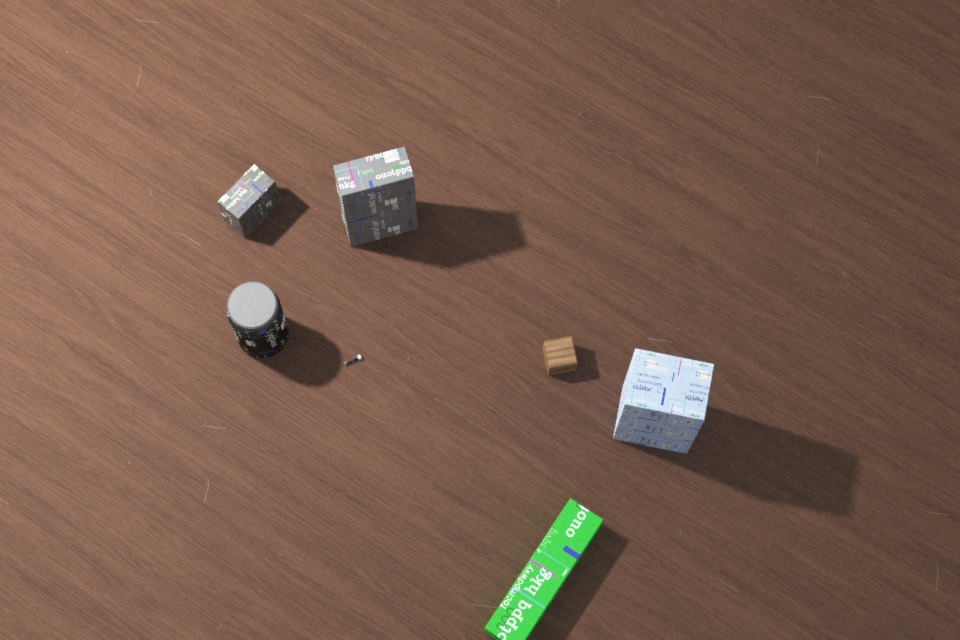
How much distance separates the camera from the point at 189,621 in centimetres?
206.2

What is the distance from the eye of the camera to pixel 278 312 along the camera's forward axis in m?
2.067

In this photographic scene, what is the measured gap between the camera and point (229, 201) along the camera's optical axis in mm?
2142

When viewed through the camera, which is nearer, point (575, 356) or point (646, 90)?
point (575, 356)

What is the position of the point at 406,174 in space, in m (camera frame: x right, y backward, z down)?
(-0.085, -2.043, -0.168)

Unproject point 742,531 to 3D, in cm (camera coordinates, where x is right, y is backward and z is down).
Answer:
(31.1, -210.0, 25.0)

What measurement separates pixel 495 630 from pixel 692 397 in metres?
0.350

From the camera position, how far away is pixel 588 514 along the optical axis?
6.778 ft

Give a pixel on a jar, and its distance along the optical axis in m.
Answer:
(257, 319), 2.045 m

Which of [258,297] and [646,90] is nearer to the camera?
[258,297]

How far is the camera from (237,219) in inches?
84.31

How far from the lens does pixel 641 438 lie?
210.1 cm

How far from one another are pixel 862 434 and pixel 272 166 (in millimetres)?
799

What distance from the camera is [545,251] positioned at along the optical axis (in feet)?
7.223

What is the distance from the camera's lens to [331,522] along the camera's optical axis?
2.098 meters

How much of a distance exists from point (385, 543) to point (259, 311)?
0.311 meters

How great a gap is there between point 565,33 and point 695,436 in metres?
0.579
